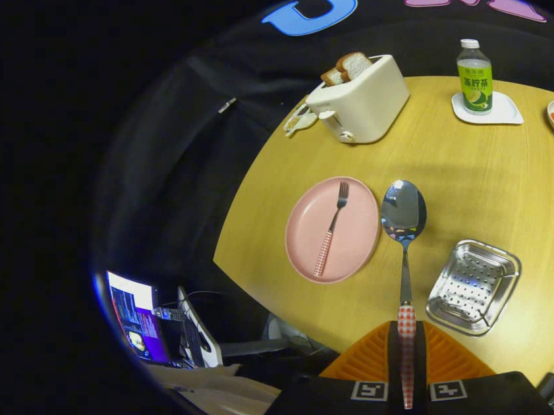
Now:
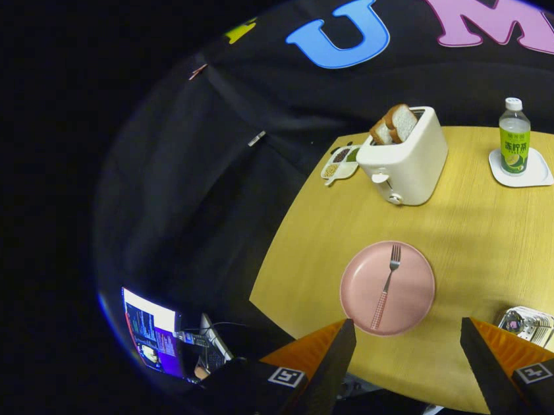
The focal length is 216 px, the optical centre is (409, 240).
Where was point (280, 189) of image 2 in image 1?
[249, 150]
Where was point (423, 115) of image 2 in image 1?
[379, 60]
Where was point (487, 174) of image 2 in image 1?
[448, 114]
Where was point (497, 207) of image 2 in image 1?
[456, 143]
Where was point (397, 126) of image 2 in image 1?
[348, 69]
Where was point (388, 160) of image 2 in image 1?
[334, 96]
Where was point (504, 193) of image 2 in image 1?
[465, 130]
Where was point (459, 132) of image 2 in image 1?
[424, 81]
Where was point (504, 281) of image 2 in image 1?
[463, 215]
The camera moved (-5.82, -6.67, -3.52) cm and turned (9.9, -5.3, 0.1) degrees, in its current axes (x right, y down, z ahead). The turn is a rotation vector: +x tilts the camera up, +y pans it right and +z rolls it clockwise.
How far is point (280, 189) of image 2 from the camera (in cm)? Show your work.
Same point in image 1: (249, 150)
Lens distortion: too large to triangulate
Depth: about 95.1 cm
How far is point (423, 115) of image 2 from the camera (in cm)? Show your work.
Same point in image 1: (379, 60)
Lens distortion: too large to triangulate
Depth: about 37.9 cm
